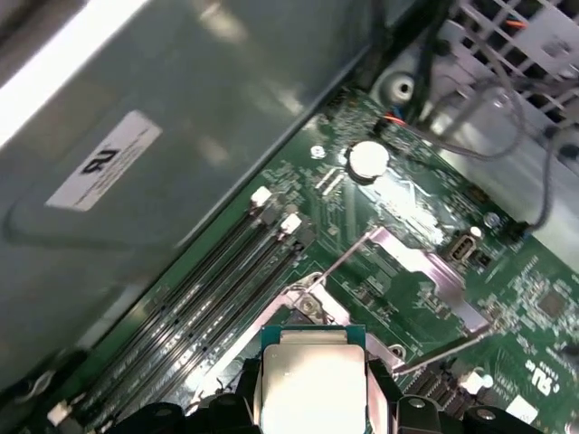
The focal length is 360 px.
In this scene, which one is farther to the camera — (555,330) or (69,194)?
(555,330)

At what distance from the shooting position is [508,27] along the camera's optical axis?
178 mm

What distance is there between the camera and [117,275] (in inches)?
5.93

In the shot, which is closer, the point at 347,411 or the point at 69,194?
the point at 69,194

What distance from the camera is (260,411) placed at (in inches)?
5.50

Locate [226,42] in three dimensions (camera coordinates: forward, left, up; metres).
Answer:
(0.091, 0.016, 0.046)

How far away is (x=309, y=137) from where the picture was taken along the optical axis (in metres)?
0.199

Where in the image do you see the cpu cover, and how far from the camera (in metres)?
(435, 275), 0.138 metres

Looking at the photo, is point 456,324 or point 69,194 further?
point 456,324

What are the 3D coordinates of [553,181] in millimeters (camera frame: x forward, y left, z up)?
(207, -154, 23)

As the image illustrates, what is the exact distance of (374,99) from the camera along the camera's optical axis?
21.8 cm

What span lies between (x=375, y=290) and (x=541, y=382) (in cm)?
9.6

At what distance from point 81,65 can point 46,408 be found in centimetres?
20.1

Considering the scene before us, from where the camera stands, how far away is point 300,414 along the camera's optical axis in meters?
0.143

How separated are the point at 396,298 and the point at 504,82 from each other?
0.122 meters

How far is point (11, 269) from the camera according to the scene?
88mm

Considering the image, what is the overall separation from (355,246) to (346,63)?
98 millimetres

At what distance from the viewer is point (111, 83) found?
0.070 metres
